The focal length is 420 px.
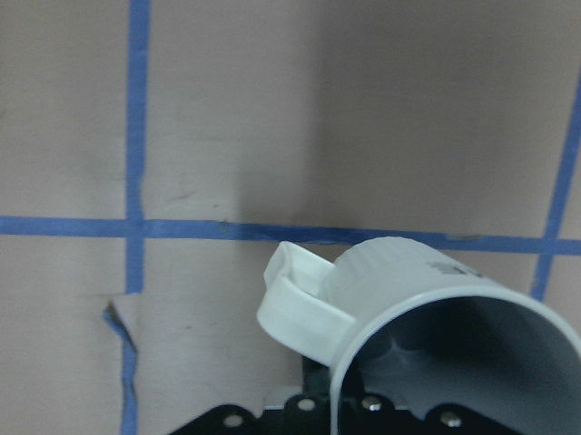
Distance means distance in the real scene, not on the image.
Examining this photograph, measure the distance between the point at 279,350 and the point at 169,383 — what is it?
2.71 inches

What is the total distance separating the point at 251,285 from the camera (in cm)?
24.4

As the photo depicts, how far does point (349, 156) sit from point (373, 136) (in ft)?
0.055

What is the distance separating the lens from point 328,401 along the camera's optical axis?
11.7 centimetres

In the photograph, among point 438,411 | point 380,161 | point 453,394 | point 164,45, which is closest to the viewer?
point 438,411

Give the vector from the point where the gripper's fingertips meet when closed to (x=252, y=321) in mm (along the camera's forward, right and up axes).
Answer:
(89, -36, -3)

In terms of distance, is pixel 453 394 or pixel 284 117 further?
pixel 284 117

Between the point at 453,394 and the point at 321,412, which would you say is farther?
the point at 453,394

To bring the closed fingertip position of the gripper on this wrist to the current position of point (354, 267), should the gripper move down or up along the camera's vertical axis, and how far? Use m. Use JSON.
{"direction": "up", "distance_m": 0.038}

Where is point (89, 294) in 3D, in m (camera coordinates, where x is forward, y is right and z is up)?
(0.237, -0.115, -0.043)

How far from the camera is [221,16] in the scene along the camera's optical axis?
0.213 metres

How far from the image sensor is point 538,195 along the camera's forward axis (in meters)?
0.247

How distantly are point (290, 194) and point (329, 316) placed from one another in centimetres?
12.0

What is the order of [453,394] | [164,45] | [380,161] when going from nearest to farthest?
[453,394] → [164,45] → [380,161]

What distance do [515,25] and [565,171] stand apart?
88 millimetres

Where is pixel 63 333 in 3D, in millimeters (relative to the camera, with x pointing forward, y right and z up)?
(241, -132, -66)

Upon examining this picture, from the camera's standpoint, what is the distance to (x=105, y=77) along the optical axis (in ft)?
0.704

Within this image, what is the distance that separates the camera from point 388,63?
225mm

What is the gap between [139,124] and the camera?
221mm

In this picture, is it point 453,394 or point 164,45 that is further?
point 164,45

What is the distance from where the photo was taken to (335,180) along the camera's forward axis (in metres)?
0.236

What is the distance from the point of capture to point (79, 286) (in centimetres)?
23.6

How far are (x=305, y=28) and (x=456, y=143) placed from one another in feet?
0.341

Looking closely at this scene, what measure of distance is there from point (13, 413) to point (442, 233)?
0.906ft

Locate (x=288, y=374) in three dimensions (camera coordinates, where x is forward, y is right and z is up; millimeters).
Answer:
(258, -3, -95)

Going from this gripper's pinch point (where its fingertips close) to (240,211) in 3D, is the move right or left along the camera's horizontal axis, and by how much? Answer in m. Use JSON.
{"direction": "left", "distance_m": 0.042}

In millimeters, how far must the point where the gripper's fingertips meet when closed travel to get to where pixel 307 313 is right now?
47
